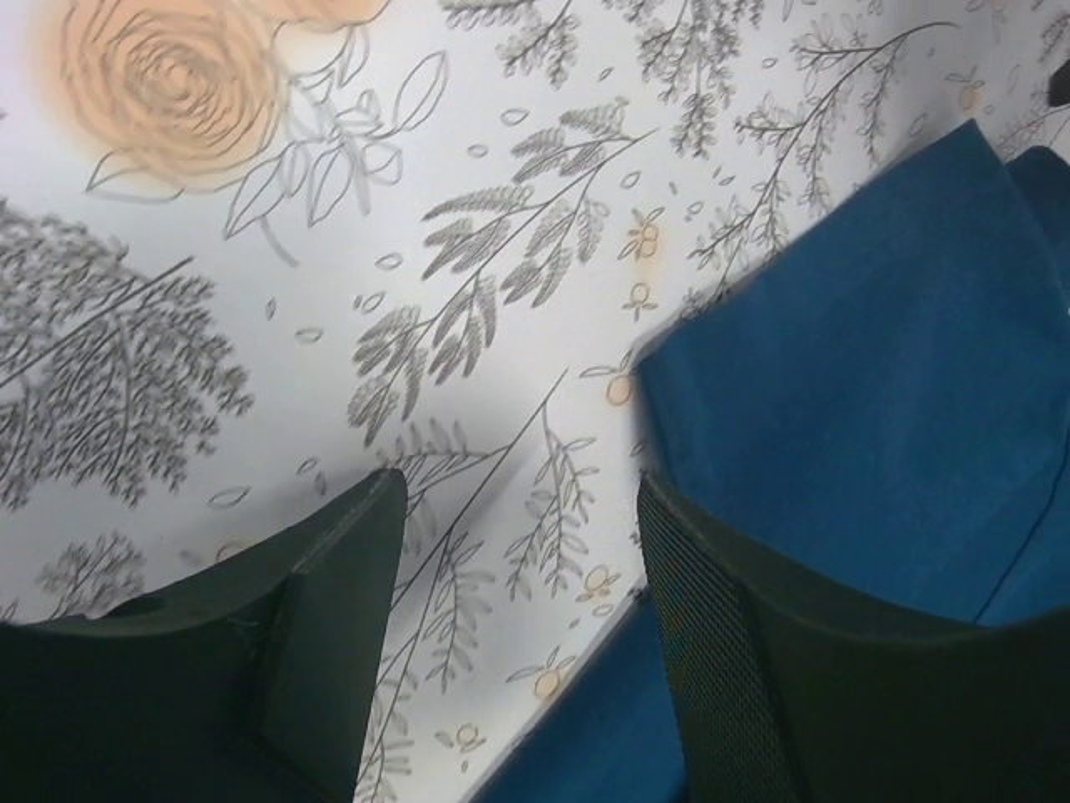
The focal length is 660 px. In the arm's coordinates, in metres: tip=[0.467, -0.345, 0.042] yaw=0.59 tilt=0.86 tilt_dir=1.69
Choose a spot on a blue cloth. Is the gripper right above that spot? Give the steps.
Blue cloth: pixel (863, 410)
Where the gripper would land: (476, 467)
Offset right in the image ≈ 0.136 m
Offset up in the image ≈ 0.007 m
Image right, in the arm's axes = (cos(yaw), sin(yaw)) = (cos(0.59), sin(0.59)) = (0.831, 0.556)
Image up, in the arm's axes = (-sin(yaw), cos(yaw)) = (-0.556, 0.831)
Move = offset right × image right + offset up × image up = 0.136 × (0.831, 0.556) + 0.007 × (-0.556, 0.831) = (0.109, 0.081) m
Goal = tip + move = (0.467, -0.345) + (0.109, 0.081) = (0.576, -0.264) m
Length of the move = √(0.109² + 0.081²) = 0.136 m
Lined up (within 0.02 m)? 0.136 ≥ 0.02, so no
